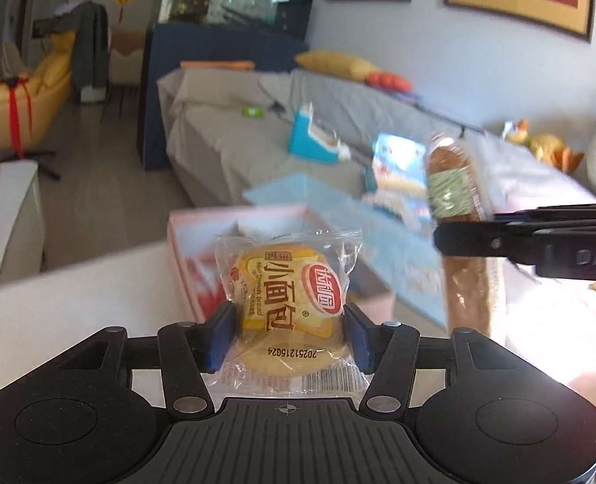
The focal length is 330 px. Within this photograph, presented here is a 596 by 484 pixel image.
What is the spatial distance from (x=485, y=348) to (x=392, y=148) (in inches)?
41.33

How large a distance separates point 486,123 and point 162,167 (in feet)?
5.742

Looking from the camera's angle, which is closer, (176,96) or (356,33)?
(176,96)

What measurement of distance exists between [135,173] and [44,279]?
166.9cm

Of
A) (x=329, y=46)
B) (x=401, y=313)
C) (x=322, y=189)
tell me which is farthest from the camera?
(x=329, y=46)

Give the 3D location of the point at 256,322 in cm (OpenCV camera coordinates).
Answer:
(-1.6, 3.1, 12.4)

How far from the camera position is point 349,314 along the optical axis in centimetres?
12.5

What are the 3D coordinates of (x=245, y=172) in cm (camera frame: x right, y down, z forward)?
(-15.6, -20.7, 96.4)

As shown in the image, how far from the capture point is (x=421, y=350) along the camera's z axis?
0.090 m

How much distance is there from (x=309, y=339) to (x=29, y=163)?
1.121 m

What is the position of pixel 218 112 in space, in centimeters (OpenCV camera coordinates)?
(-37.3, -61.4, 143.6)

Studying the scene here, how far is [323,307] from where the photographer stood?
0.128 m

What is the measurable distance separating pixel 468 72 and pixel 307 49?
1104 mm

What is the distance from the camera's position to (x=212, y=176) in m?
1.155

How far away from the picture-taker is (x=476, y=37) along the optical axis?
1014 mm

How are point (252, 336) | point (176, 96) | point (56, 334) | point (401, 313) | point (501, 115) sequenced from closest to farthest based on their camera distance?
point (252, 336) → point (56, 334) → point (401, 313) → point (501, 115) → point (176, 96)

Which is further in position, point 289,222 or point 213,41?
point 213,41

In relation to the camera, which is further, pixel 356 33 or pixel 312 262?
pixel 356 33

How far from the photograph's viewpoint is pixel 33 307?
10.54 inches

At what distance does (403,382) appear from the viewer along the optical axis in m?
0.070

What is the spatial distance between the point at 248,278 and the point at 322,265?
32 mm

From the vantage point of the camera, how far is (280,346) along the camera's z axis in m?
0.121

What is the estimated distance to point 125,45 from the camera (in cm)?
216.1
